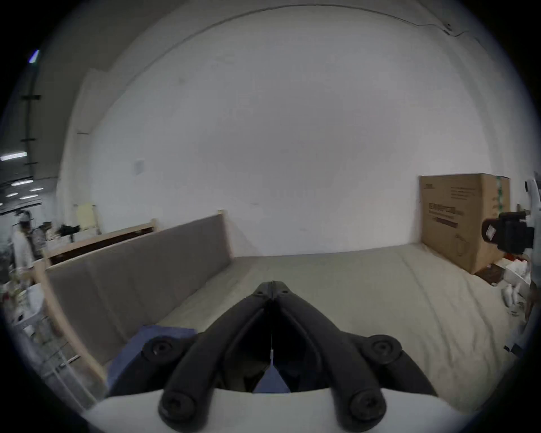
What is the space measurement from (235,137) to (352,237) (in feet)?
3.65

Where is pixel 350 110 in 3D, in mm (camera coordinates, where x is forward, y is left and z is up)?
(873, -560, 748)

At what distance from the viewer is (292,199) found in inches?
42.43

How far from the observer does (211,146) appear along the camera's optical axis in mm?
1131

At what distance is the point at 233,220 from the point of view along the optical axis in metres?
1.20

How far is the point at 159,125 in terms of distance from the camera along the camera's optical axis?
1.20 m

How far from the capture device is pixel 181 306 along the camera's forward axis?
23.62 inches

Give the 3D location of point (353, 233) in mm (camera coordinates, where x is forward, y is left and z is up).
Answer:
(1018, -572, -113)

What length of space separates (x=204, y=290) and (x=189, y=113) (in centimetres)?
141.0

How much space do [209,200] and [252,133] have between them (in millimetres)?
609

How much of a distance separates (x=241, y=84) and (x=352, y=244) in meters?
1.50

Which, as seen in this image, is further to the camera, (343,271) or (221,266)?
(221,266)

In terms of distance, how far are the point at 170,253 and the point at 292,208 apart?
794 mm

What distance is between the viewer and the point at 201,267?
0.83 meters

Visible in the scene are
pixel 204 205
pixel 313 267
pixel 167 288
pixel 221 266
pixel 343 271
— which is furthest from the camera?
pixel 204 205

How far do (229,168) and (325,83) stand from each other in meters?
0.98

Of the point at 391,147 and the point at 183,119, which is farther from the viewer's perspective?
the point at 183,119

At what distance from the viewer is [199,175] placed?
119.0cm

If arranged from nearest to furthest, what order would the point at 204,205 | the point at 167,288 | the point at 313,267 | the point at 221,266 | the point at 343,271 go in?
the point at 167,288 < the point at 343,271 < the point at 313,267 < the point at 221,266 < the point at 204,205

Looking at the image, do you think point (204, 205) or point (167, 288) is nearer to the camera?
point (167, 288)

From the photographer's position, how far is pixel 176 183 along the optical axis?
1250 mm

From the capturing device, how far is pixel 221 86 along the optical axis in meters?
1.02

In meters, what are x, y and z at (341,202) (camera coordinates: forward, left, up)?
(1.007, -0.477, 0.101)
